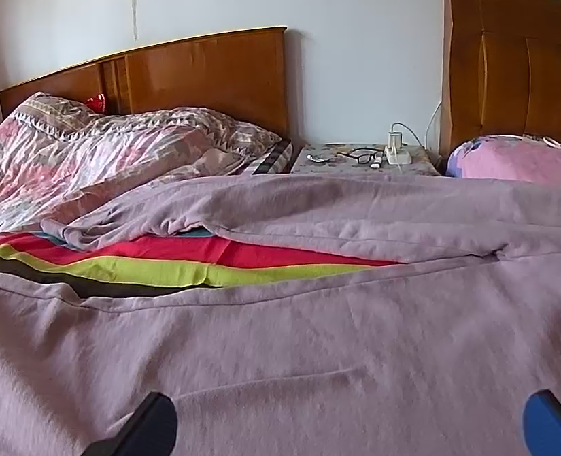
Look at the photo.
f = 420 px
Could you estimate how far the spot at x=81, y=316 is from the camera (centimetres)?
around 33.6 cm
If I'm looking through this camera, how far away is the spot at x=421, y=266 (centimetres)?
around 33.9 cm
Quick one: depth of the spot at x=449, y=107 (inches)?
around 56.9 in
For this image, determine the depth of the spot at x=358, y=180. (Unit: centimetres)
around 53.2 cm
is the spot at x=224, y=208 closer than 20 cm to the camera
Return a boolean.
false
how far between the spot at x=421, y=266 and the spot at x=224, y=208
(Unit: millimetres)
around 235 mm
